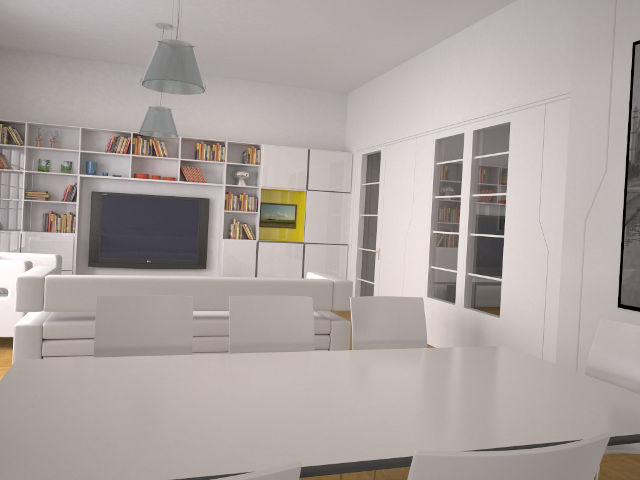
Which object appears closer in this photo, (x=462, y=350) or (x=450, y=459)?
(x=450, y=459)

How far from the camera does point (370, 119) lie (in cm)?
826

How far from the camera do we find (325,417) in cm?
180

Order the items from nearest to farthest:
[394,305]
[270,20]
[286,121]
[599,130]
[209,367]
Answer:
1. [209,367]
2. [394,305]
3. [599,130]
4. [270,20]
5. [286,121]

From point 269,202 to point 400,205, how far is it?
7.89ft

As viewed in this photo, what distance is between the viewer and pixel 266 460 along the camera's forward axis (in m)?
1.45

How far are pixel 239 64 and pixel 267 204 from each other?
2.18 metres

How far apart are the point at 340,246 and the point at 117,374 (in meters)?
6.79

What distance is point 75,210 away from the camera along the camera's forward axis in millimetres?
7875

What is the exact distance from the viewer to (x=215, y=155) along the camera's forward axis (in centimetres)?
825

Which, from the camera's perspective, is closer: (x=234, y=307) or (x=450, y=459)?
(x=450, y=459)

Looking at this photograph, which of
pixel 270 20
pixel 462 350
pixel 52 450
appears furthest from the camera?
pixel 270 20

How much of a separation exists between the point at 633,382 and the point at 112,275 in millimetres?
3495

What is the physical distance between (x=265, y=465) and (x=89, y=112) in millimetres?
7632

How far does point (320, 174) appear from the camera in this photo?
28.5 ft

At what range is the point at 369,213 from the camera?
8820 millimetres

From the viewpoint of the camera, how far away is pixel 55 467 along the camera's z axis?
1352 mm

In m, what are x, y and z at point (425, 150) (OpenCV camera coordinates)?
(1.27, -0.94, 6.65)

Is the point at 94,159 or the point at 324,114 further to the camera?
the point at 324,114

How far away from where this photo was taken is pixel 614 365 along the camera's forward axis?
2.68m

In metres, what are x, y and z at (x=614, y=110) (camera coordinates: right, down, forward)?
(2.04, -0.82, 3.84)

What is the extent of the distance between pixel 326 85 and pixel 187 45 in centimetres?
511

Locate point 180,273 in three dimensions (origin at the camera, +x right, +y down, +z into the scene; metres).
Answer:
(-2.11, 0.68, 8.36)
